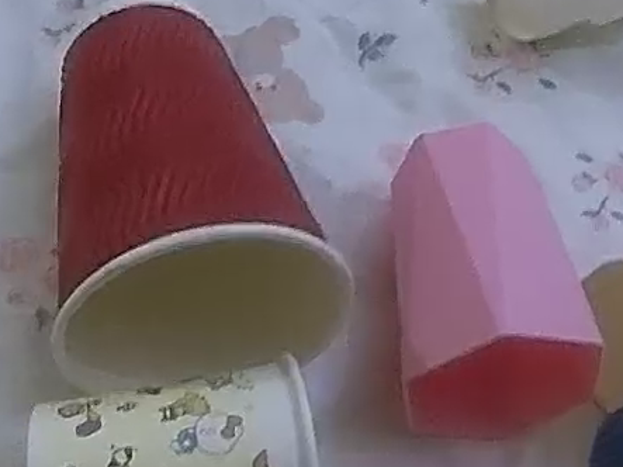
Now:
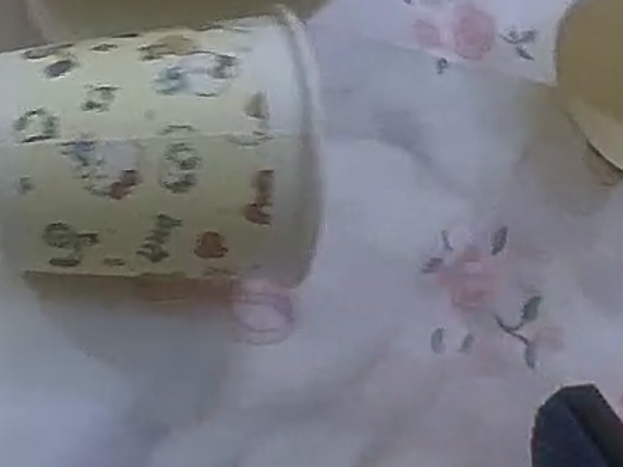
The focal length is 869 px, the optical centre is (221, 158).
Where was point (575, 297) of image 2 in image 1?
out of view
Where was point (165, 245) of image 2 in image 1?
out of view
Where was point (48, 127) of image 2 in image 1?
out of view
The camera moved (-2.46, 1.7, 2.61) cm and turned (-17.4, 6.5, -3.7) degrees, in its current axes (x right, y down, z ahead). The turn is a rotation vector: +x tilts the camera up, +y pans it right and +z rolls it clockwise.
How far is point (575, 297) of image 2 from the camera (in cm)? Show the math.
Same point in image 1: out of view, so can't triangulate
Estimated depth ≈ 26.1 cm
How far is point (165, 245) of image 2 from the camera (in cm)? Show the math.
Same point in image 1: out of view, so can't triangulate
Estimated depth ≈ 18.9 cm
